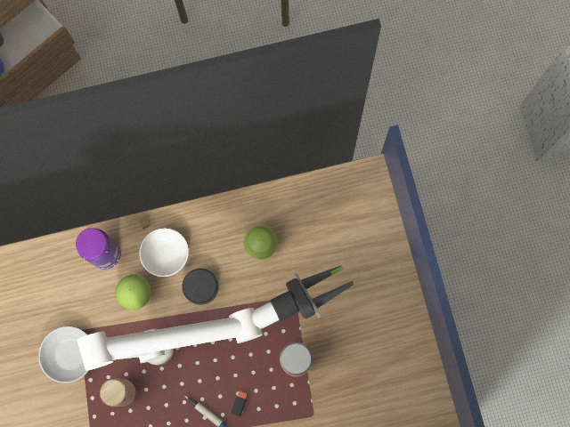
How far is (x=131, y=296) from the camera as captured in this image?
199.8 cm

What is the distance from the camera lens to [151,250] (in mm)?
2091

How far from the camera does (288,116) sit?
7.624 feet

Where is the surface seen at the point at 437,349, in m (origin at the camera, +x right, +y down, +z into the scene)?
(0.361, 0.321, 2.035)

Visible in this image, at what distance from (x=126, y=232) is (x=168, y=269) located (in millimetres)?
144

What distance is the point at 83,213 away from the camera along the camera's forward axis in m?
2.76

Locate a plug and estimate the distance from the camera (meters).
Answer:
(239,404), 2.003 meters

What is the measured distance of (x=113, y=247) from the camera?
2.01 metres

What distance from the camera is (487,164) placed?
309.3 cm

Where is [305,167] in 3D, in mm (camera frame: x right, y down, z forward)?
(67, -153, 2876)

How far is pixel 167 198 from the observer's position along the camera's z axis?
2836 millimetres

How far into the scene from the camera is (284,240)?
6.879ft

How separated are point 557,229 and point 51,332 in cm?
183.4

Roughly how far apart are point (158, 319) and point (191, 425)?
26.1 cm

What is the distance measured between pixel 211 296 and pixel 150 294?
0.474 feet

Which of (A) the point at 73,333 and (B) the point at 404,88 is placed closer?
(A) the point at 73,333

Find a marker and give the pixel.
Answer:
(207, 413)

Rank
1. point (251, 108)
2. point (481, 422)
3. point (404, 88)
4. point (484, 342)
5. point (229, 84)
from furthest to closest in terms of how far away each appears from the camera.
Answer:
1. point (404, 88)
2. point (484, 342)
3. point (251, 108)
4. point (229, 84)
5. point (481, 422)

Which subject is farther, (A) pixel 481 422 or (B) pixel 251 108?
(B) pixel 251 108
